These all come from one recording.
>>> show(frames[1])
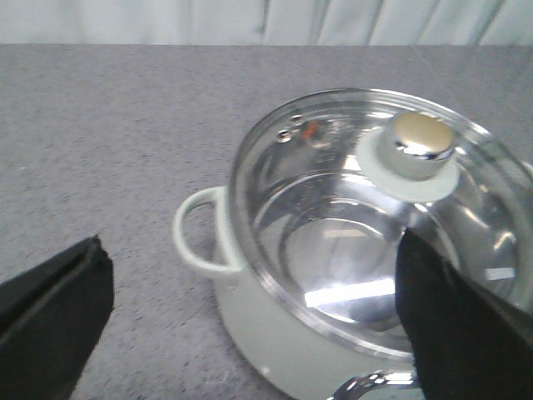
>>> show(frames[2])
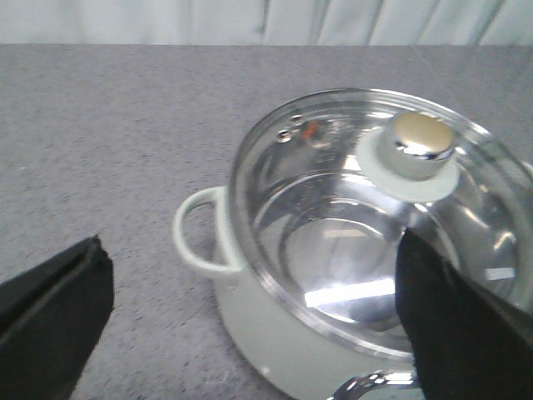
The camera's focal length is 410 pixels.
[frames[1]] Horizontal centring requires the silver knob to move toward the left.
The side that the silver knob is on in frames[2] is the right.
